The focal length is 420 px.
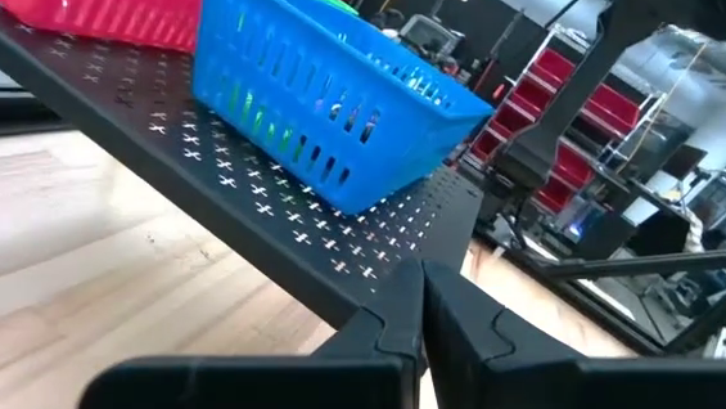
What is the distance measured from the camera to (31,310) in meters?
0.217

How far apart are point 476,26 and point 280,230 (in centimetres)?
445.2

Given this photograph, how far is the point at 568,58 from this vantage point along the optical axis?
374.5 cm

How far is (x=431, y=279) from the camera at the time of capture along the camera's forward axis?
88 millimetres

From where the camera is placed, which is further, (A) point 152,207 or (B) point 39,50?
(A) point 152,207

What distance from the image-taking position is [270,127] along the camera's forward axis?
0.166 m

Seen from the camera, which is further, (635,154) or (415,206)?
(635,154)

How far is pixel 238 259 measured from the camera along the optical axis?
0.328 metres

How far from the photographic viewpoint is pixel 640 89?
378.0 cm

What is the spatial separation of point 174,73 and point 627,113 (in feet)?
14.595

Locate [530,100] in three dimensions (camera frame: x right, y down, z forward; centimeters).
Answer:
(159.0, -98.3, 387.2)

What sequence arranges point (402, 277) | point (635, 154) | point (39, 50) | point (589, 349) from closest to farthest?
point (402, 277), point (39, 50), point (589, 349), point (635, 154)

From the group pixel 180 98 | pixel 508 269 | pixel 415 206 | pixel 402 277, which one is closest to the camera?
pixel 402 277

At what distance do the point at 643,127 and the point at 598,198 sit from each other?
849 millimetres

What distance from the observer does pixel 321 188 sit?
164mm

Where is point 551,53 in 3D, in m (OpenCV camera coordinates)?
(1.770, -1.414, 3.795)

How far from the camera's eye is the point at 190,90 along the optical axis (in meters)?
0.185

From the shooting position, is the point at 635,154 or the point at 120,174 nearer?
the point at 120,174

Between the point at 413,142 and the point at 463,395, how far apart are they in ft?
0.293

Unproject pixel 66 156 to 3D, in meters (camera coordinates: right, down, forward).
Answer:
(-0.223, -0.036, 0.322)

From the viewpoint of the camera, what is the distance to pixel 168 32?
20.2 cm

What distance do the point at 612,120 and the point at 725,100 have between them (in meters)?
1.018

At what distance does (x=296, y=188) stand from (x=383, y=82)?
2.20 inches
